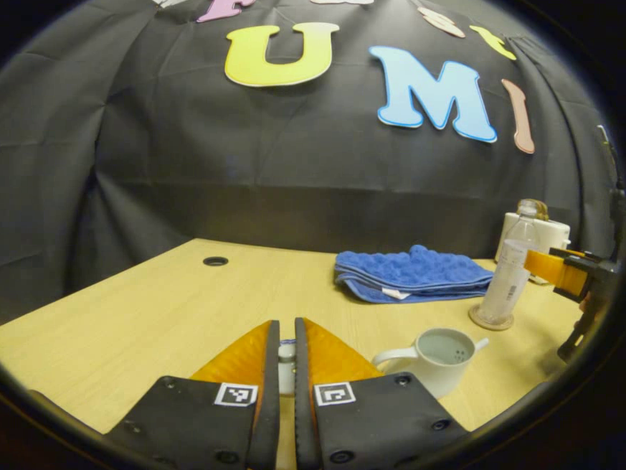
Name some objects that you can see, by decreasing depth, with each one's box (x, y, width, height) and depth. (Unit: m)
- yellow letter: [225, 22, 114, 65], 0.489 m
- blue towel: [335, 245, 158, 58], 0.372 m

